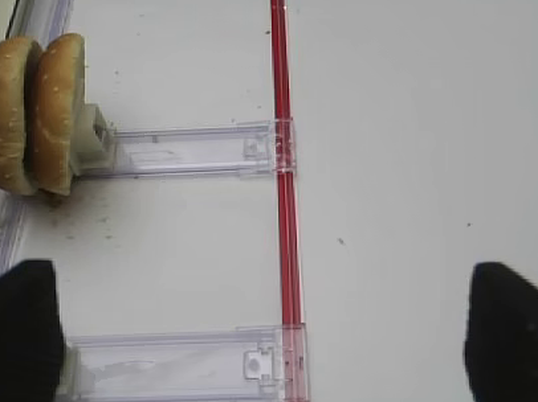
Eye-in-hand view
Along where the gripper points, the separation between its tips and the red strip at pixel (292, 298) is 19.4 centimeters.
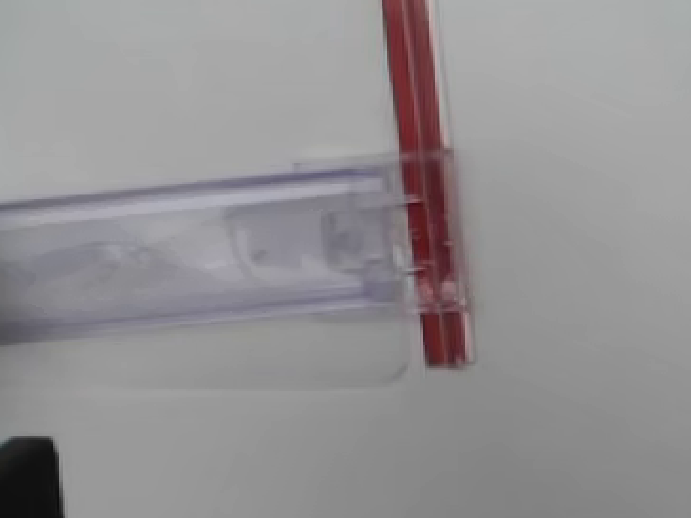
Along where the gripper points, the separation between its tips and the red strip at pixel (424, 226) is 10.7 centimeters.
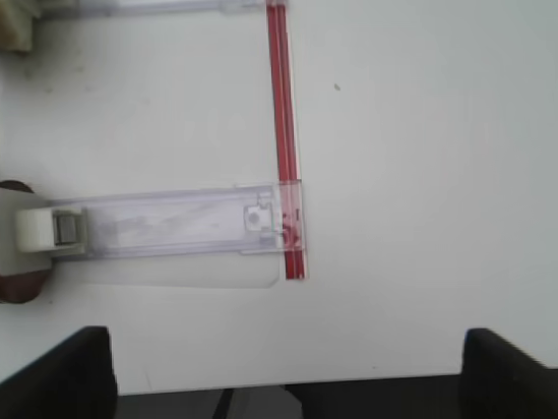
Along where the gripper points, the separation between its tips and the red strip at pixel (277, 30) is 19.5 centimeters.
